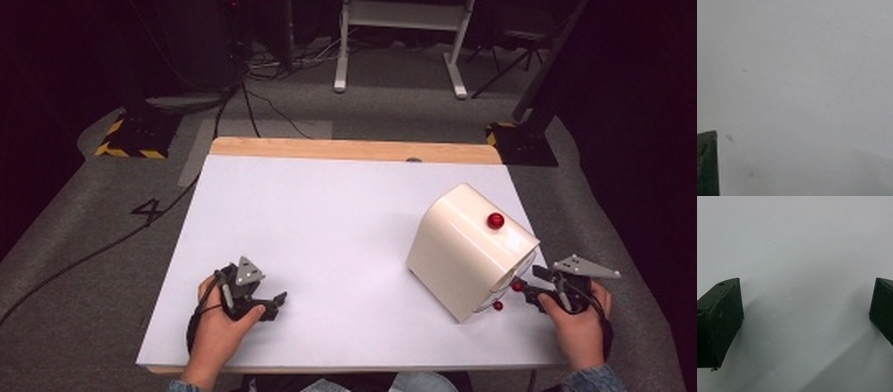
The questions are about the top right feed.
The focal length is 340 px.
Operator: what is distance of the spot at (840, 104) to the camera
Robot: Approximately 15.6 centimeters.
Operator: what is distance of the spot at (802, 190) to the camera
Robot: Approximately 12.9 centimeters.
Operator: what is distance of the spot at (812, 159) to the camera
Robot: Approximately 13.8 centimeters.
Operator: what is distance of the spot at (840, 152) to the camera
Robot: Approximately 14.0 centimeters.
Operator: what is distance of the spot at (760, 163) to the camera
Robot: Approximately 13.6 centimeters.
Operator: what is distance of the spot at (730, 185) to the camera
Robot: Approximately 12.9 centimeters.
